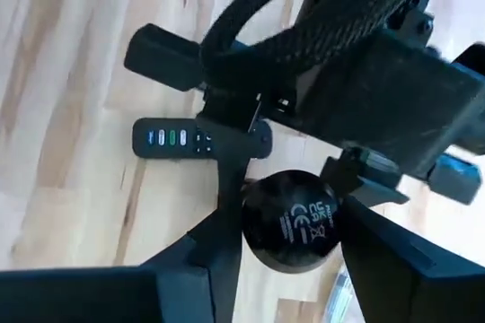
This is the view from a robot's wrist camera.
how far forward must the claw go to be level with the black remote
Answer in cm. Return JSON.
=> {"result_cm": 16.3}
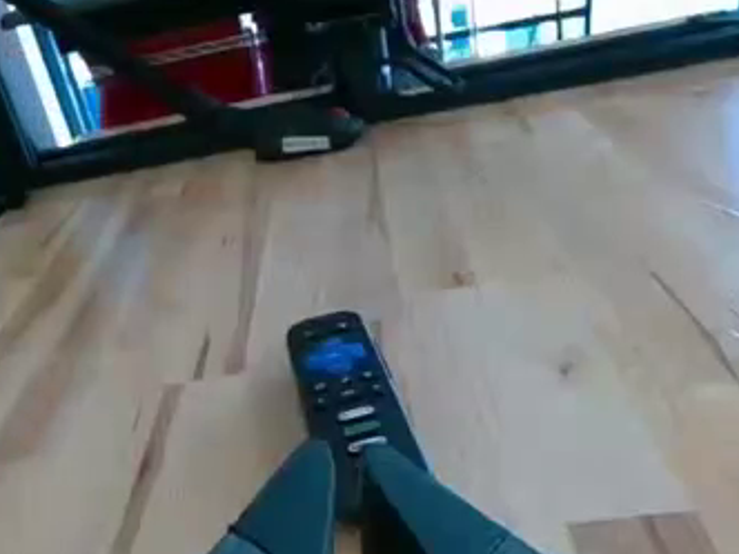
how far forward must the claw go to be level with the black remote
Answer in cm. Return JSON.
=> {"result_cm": 18.2}
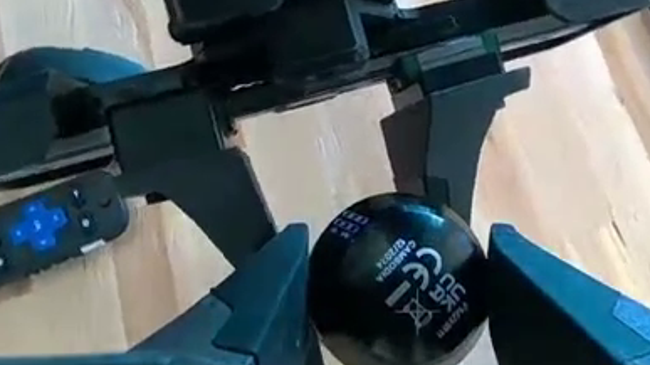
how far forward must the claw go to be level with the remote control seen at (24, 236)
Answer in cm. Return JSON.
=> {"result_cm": 16.0}
